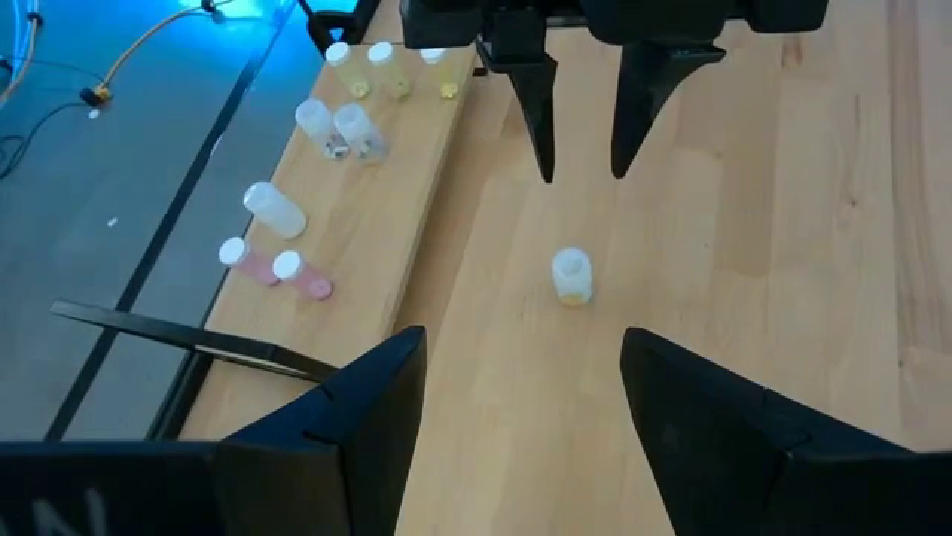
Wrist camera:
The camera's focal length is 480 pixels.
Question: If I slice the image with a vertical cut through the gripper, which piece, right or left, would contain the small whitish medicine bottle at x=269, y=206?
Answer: left

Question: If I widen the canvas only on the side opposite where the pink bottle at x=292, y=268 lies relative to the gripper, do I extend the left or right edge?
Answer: right

